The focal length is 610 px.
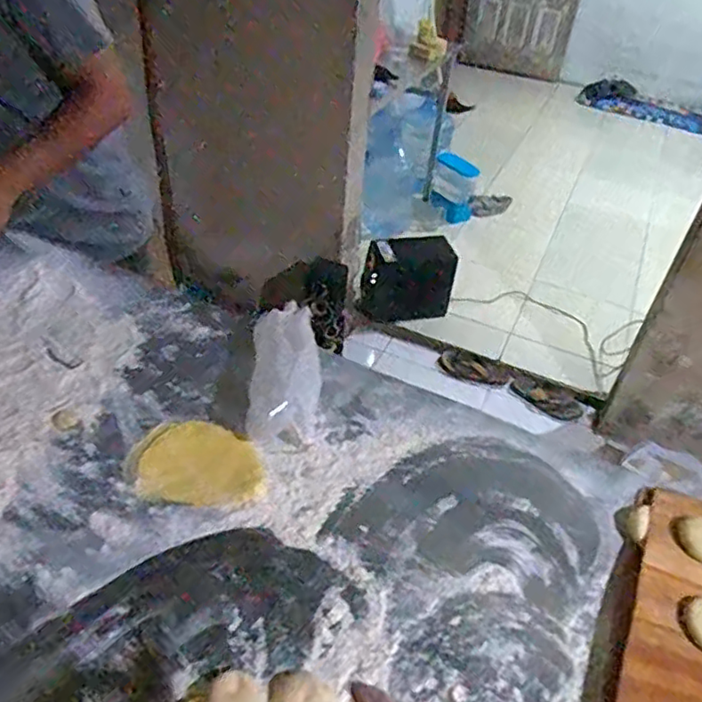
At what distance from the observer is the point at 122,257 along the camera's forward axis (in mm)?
1028

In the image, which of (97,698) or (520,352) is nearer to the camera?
(97,698)

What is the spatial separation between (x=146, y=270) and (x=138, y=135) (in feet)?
0.72

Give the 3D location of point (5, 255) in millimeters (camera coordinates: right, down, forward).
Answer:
(-525, -145, 929)

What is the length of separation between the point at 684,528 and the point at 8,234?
0.99 metres

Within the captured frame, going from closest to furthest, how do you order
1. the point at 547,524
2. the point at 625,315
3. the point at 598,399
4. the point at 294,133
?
1. the point at 547,524
2. the point at 294,133
3. the point at 598,399
4. the point at 625,315

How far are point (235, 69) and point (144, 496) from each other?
75.5 centimetres

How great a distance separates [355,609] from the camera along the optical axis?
59.2 centimetres

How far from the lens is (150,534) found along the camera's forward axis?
24.81 inches

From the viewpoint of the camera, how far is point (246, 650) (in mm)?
557

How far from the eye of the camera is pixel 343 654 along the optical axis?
0.56 meters

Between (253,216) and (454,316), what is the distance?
1.20 metres

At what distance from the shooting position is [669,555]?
2.090 ft

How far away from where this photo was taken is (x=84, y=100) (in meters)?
0.86

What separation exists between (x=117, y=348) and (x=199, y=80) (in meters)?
0.48

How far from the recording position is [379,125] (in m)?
2.73

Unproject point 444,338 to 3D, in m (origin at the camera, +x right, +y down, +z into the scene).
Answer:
(0.355, -0.048, 2.333)

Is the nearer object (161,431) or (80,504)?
(80,504)

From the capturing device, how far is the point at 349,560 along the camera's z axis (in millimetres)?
632

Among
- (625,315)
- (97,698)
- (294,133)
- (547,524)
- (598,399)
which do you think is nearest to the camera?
(97,698)

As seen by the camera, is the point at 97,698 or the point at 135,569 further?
the point at 135,569

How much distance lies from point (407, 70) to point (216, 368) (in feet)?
7.46

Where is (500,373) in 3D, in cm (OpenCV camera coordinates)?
(53.9, 8.0, 221.8)
